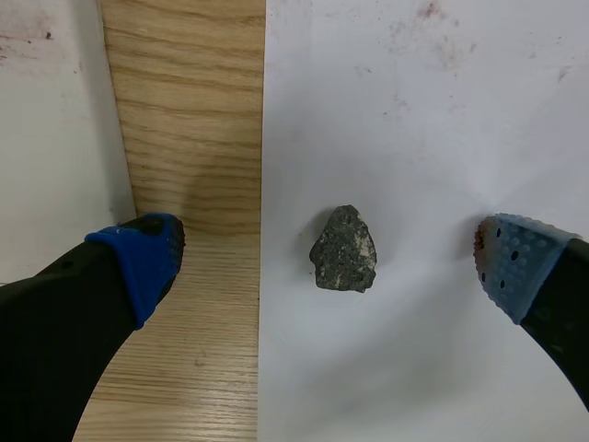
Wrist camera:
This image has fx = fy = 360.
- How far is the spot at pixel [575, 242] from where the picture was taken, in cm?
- about 7.5 centimeters
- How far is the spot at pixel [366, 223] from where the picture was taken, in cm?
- about 11.8 centimeters
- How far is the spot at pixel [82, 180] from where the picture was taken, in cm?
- about 10.3 centimeters
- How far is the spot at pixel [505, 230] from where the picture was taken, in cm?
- about 9.4 centimeters
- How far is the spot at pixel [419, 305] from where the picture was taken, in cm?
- about 13.1 centimeters
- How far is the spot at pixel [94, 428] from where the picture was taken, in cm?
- about 17.0 centimeters
